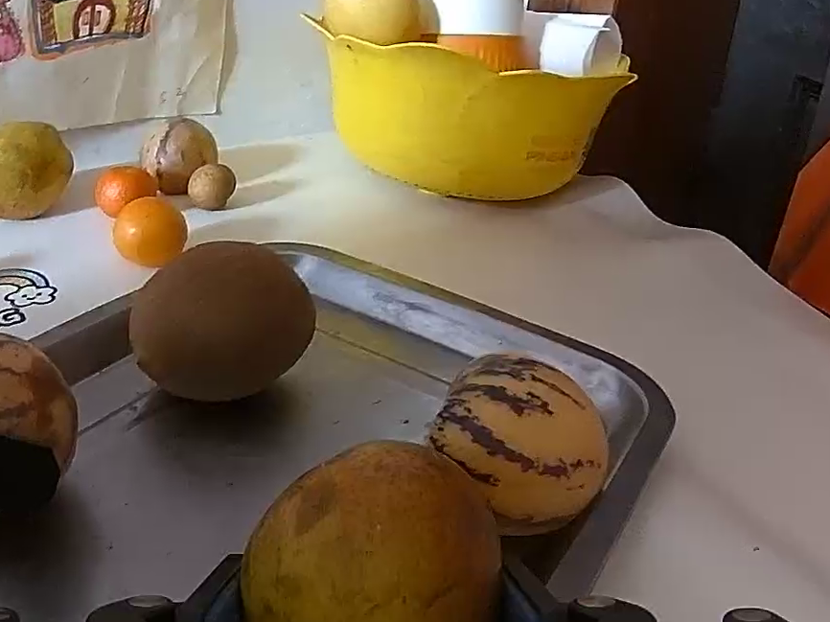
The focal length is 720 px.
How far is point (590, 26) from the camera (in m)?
0.411
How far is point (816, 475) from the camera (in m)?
0.256
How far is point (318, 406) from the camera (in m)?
0.254
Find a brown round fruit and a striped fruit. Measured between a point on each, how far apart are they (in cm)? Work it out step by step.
Brown round fruit: pixel (222, 320), depth ≈ 23.0 cm
Striped fruit: pixel (516, 424), depth ≈ 18.2 cm
Offset in the image plane ≈ 9.1 cm
Depth offset = 23.0 - 18.2 = 4.8 cm
Straight-line distance = √(offset in the image plane² + depth offset²) = √(9.1² + 4.8²) = 10.3 cm
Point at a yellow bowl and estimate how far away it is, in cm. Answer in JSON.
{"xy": [420, 112], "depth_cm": 38.5}
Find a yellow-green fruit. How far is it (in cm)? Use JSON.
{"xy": [372, 570], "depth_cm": 11.1}
